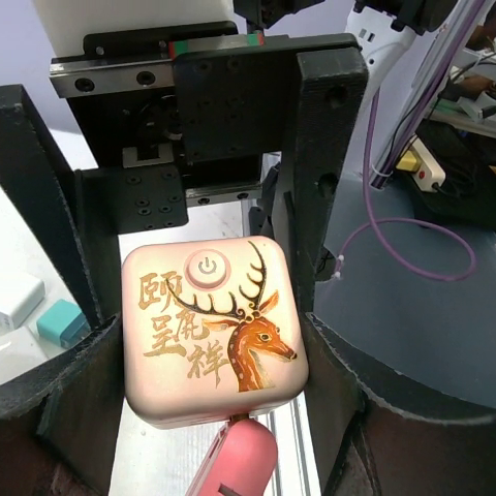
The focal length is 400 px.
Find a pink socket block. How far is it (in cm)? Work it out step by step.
Pixel: (215, 351)
Endpoints: (205, 242), (220, 420)
Size in the image = √((220 − 205)² + (420 − 242)²) = 179 px
Real size ≈ 5.8 cm
Depth = focal length × real size ÷ size in the image = 400 × 5.8 ÷ 179 = 13.0 cm
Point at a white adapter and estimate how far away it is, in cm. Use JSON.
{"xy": [3, 299], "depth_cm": 41.9}
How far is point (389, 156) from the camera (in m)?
0.807
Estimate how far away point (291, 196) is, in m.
0.152
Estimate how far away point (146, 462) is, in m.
0.372
